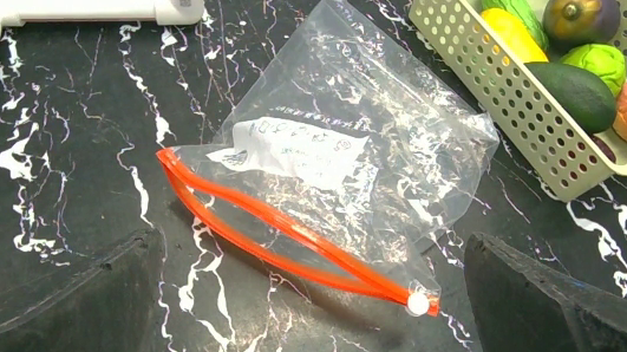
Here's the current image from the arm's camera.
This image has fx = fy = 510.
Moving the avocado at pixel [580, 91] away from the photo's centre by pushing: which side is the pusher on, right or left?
left
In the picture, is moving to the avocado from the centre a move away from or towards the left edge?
away from
